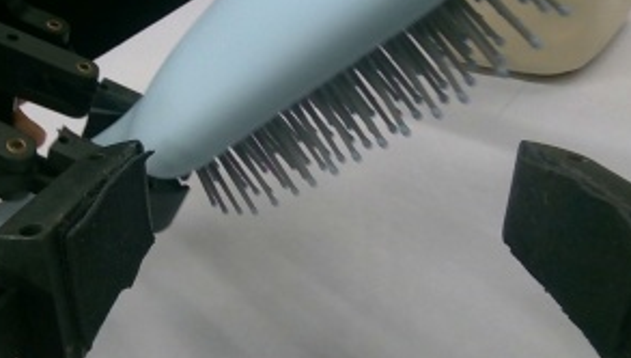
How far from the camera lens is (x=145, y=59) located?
414mm

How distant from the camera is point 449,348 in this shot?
152mm

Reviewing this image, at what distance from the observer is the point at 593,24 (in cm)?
21.1

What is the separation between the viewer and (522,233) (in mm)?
98

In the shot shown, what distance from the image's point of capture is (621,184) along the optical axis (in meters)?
0.081

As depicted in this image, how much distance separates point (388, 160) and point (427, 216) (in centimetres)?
4.0

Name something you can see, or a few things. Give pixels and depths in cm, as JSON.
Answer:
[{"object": "cup", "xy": [578, 16], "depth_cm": 20.4}, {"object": "brush", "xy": [341, 3], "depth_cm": 8.7}]

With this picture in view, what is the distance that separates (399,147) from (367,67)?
0.424 feet

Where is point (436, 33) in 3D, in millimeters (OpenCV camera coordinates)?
(25, -31, 99)

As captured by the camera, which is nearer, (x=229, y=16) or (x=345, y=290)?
(x=229, y=16)

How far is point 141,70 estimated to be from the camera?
39.6cm

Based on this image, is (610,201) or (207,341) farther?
(207,341)

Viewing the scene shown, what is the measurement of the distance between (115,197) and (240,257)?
130 mm

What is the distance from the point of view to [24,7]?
0.150 metres

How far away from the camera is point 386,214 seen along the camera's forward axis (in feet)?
0.655

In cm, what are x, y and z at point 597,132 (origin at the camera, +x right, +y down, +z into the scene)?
(11.7, -2.0, 19.9)

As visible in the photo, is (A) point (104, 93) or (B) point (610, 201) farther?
(A) point (104, 93)

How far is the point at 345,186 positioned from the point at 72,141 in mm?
124
